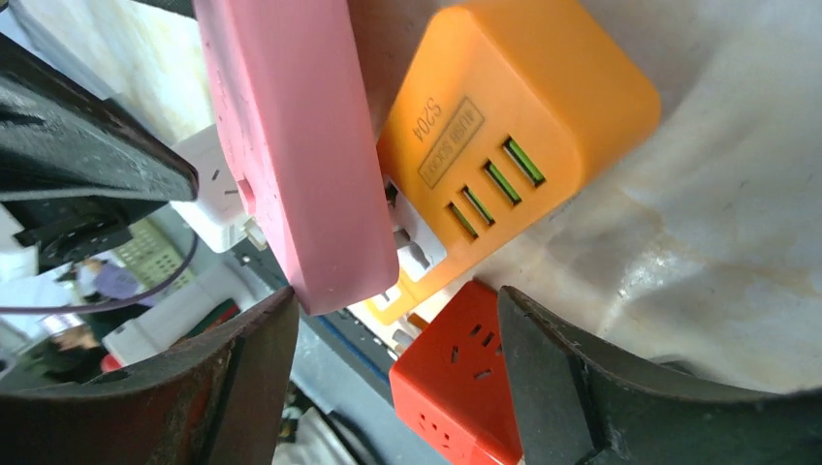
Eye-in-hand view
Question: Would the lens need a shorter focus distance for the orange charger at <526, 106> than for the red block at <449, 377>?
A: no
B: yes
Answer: B

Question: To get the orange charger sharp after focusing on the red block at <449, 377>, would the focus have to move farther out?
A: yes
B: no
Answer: B

